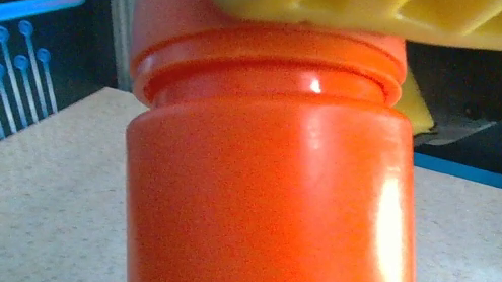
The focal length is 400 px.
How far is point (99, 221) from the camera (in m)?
0.40
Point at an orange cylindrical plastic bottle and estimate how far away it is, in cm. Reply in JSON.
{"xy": [271, 231], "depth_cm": 5.3}
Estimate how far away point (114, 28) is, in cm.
64.9
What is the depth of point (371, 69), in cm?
5.9
